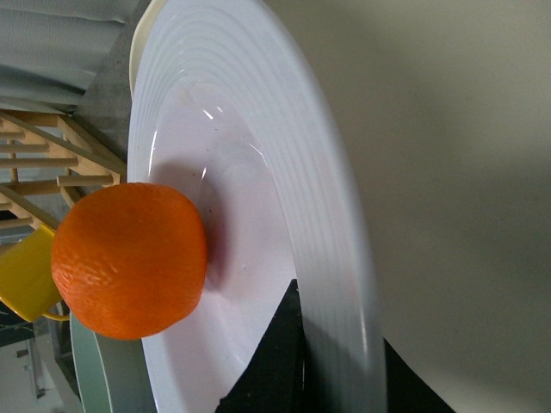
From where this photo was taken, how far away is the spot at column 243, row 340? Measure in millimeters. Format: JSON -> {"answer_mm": 171}
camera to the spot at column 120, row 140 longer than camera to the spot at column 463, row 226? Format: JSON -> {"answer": true}
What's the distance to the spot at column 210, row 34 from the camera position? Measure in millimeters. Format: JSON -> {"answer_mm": 100}
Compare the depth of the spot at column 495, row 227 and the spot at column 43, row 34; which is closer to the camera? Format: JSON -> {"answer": "spot at column 495, row 227"}
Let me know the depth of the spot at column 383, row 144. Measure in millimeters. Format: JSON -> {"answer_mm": 107}
